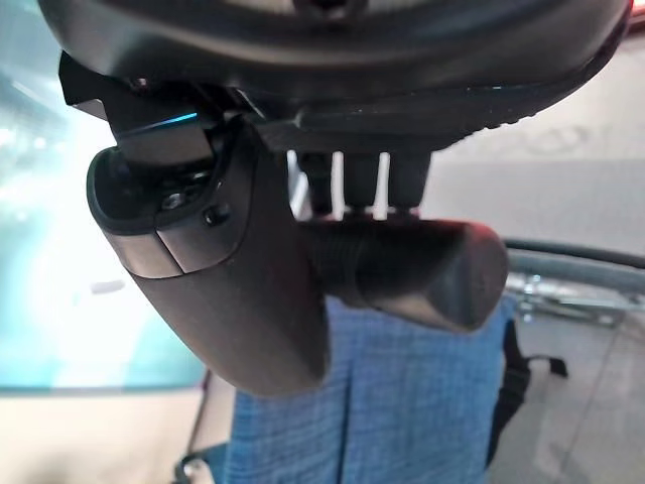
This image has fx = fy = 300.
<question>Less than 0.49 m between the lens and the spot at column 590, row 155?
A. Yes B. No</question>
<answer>B. No</answer>
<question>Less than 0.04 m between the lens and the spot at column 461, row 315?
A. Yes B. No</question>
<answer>B. No</answer>
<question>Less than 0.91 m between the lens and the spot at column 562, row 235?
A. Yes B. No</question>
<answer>A. Yes</answer>
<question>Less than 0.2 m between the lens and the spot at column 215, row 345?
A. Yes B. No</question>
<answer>A. Yes</answer>
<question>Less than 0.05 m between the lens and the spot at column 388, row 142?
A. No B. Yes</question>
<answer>A. No</answer>
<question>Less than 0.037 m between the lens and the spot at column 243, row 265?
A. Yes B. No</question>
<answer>B. No</answer>
